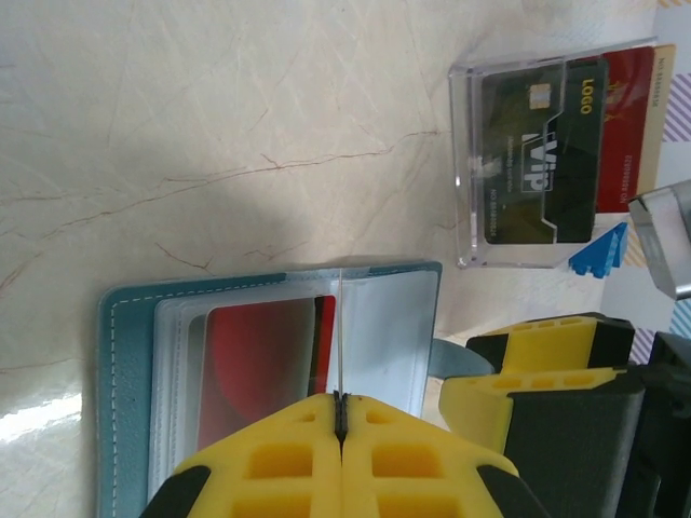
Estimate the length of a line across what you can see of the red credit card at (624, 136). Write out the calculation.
Physical size ≈ 8.4 cm
Edges: (621, 212), (629, 49)
Apparent size = sqrt((629 - 621)^2 + (212 - 49)^2) = 163 px
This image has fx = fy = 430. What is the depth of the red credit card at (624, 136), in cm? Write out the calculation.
Depth = focal length * physical size / apparent size = 430 * 8.4 / 163 = 22.2 cm
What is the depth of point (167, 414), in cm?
11.4
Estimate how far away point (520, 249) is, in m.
0.23
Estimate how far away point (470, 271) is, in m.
0.25
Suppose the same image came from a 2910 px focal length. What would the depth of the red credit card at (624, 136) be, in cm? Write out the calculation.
Depth = focal length * physical size / apparent size = 2910 * 8.4 / 163 = 150.0 cm
